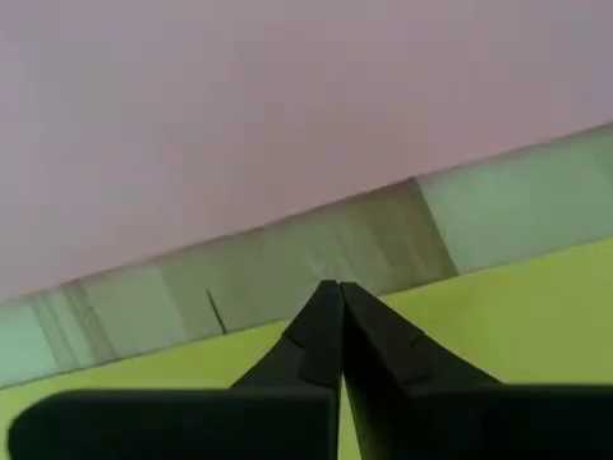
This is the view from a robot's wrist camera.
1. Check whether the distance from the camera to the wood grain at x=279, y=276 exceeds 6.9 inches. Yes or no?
No.
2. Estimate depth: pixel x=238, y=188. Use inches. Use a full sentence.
Pixel x=238, y=188 appears at a camera distance of 5.2 inches.
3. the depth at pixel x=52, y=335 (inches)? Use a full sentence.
The depth at pixel x=52, y=335 is 5.9 inches.
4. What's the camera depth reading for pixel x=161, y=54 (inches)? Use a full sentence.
The distance from the camera to pixel x=161, y=54 is 5.3 inches.
